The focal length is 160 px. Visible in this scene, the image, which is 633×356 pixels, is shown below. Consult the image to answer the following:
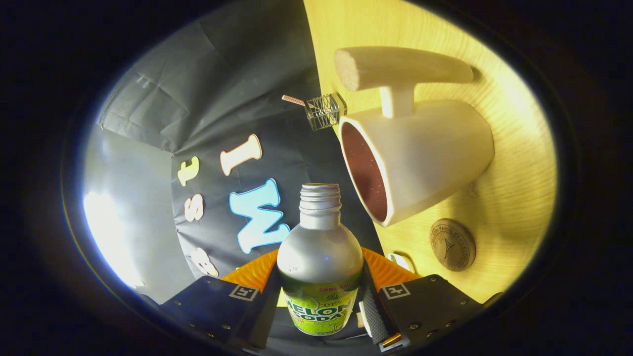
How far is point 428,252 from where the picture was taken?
185mm

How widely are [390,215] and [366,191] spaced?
56mm

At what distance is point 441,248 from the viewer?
0.147 meters

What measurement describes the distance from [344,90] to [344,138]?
280 millimetres

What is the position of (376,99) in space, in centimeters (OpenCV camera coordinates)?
(8.4, -14.7, 20.5)

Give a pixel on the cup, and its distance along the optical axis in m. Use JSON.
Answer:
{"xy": [420, 157], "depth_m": 0.059}

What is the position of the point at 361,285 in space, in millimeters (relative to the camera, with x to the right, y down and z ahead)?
(29, 84, 94)

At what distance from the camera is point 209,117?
71.2cm

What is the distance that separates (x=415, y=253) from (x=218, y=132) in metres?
1.113

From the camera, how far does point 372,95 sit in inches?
8.35

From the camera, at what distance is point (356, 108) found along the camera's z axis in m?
0.293

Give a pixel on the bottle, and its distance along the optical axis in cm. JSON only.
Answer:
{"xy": [320, 262], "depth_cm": 8.7}

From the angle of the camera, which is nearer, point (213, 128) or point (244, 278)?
point (244, 278)

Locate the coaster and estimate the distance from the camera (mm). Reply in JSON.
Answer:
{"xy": [452, 244], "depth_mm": 124}

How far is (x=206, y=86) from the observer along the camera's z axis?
1.654ft

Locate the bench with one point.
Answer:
(514, 208)

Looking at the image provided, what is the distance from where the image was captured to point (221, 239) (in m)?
0.666

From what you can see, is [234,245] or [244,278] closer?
[244,278]

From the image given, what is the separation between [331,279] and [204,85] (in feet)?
3.153

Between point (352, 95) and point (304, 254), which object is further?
point (352, 95)

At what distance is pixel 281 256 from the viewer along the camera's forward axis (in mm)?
100
